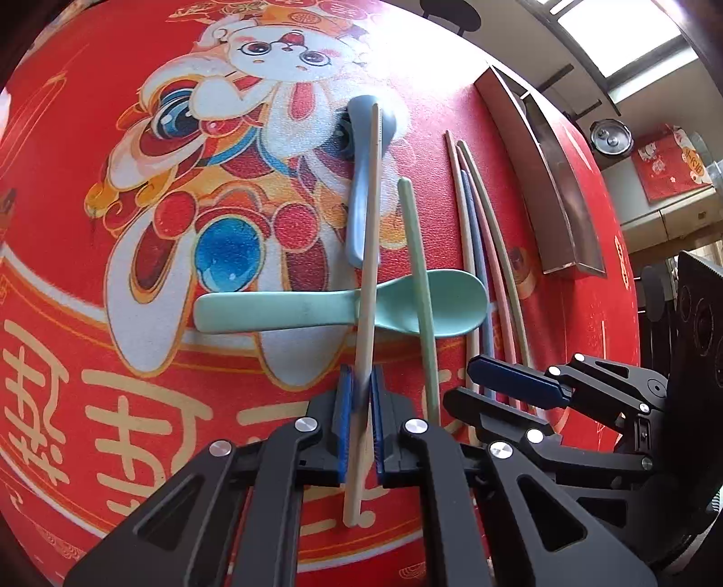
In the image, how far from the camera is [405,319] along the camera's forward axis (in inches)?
5.35

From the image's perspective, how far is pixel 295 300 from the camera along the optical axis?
0.358 ft

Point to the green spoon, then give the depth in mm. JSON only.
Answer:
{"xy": [344, 309], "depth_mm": 117}

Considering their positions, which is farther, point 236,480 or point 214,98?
point 214,98

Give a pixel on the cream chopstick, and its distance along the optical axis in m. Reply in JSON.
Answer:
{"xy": [366, 271], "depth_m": 0.120}

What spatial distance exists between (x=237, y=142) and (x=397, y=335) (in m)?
0.14

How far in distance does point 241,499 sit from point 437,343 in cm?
12.8

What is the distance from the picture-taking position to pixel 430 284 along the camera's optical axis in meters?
0.14

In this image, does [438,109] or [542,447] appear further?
[438,109]

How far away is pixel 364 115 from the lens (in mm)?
150

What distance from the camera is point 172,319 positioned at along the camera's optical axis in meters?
0.11

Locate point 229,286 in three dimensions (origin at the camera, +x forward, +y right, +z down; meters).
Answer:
(0.119, -0.060, -0.006)

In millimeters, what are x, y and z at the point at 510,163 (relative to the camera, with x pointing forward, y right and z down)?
(234, 158, -144)

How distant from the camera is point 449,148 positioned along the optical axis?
0.19 metres

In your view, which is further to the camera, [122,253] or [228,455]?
[122,253]

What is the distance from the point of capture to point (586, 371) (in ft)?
0.38

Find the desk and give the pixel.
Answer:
(67, 202)

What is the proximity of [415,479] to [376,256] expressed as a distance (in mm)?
91

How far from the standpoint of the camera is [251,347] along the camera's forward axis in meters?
0.12

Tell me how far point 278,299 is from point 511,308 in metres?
0.17
